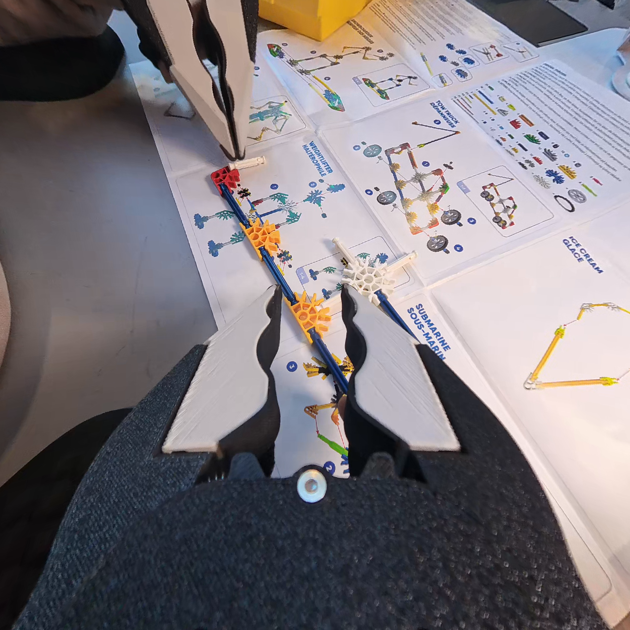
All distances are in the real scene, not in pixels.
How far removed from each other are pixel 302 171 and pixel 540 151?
0.736 ft

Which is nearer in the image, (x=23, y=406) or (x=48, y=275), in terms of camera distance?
(x=23, y=406)

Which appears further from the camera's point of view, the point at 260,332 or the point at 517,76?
the point at 517,76

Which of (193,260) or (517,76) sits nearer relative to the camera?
(193,260)

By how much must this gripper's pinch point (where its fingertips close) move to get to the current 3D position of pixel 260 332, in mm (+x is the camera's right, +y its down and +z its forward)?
(-20, 21, -54)

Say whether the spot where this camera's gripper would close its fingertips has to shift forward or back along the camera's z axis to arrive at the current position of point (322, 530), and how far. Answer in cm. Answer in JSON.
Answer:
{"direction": "back", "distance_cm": 10.7}

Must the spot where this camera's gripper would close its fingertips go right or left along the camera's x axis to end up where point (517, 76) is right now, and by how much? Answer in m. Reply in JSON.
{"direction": "right", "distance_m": 0.220}

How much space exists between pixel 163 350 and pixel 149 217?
0.382 ft

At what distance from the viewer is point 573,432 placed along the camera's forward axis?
0.155 meters

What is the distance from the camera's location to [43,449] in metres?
0.153

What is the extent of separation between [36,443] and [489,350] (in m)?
0.283

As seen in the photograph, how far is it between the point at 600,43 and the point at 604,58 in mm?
32

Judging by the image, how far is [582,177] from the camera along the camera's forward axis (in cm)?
23.4

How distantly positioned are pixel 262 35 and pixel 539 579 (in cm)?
47.8

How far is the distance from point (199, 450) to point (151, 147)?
0.961 feet

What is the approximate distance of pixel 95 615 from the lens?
0.122 feet

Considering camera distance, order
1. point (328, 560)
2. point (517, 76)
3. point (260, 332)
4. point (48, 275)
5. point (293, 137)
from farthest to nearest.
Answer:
point (517, 76)
point (293, 137)
point (48, 275)
point (260, 332)
point (328, 560)

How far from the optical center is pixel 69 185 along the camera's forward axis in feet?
0.749

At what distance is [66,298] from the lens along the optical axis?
18.9 cm

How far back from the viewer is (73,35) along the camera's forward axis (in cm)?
25.7

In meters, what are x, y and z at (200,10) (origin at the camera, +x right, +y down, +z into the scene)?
(-0.082, -0.219, 0.190)

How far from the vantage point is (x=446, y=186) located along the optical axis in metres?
0.230

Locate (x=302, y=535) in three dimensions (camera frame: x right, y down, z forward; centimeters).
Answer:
(-0.2, 3.8, 4.5)

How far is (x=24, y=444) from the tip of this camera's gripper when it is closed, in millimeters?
191

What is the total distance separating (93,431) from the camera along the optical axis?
14.2 centimetres

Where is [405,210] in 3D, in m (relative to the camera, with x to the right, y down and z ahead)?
(0.075, -0.087, 0.221)

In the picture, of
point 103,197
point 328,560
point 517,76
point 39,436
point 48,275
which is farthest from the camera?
point 517,76
